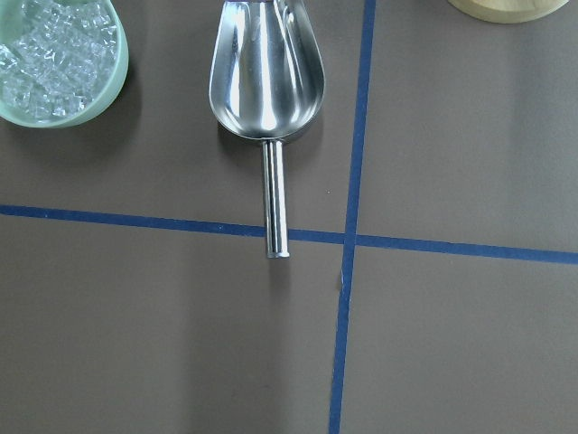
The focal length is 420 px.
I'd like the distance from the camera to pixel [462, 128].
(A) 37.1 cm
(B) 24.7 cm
A
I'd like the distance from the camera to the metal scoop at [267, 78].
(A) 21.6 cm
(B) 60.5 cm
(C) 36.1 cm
C
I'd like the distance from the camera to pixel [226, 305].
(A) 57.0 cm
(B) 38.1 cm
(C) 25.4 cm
B
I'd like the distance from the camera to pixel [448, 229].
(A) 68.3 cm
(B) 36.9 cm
B
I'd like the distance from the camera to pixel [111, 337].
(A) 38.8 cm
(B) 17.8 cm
A
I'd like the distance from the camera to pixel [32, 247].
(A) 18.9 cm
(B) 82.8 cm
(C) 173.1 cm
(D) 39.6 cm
D
